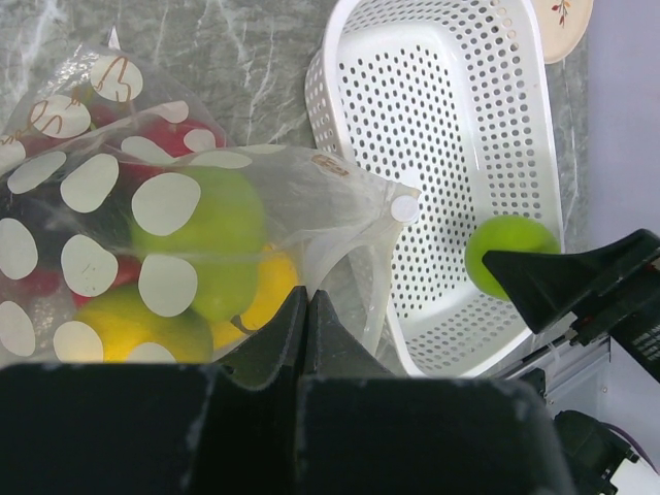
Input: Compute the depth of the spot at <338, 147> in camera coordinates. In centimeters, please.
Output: About 29.0cm from the camera.
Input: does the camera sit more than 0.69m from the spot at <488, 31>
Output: No.
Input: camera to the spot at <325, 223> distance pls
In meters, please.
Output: 0.198m, roughly.
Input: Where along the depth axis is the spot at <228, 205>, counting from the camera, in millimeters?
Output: 187mm.
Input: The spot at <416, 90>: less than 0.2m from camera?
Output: No.
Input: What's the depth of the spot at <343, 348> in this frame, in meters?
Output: Approximately 0.090m.
